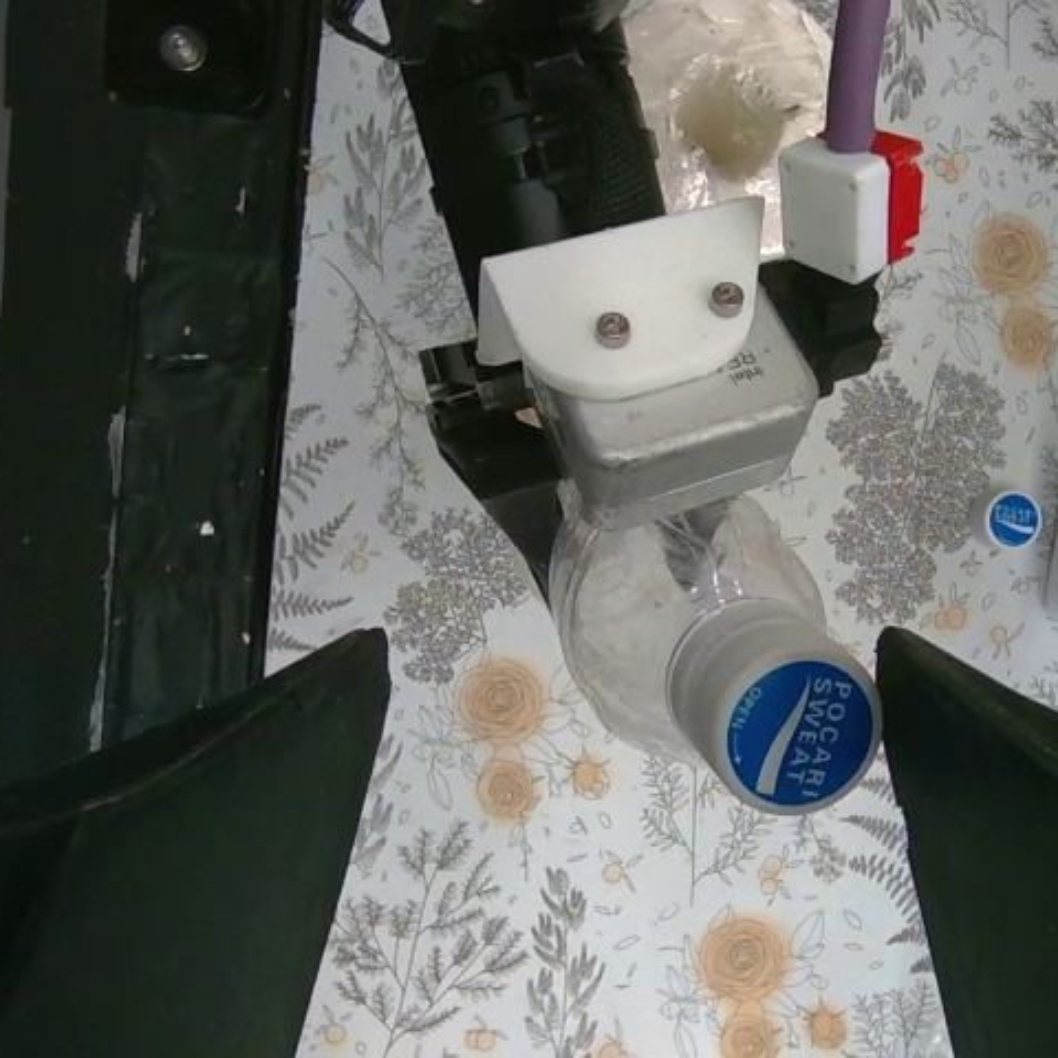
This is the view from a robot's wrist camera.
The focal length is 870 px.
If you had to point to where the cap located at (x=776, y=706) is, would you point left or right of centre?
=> right
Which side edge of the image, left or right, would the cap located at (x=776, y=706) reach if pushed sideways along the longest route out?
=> left
